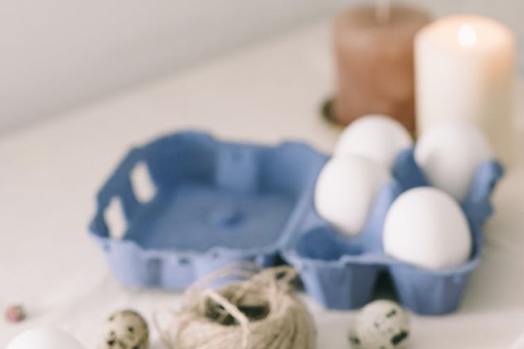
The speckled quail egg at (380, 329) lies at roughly 796 mm from the camera.
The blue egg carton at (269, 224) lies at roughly 912 mm from the camera.
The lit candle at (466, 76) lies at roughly 948 mm from the camera.
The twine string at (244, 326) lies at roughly 769 mm from the camera.
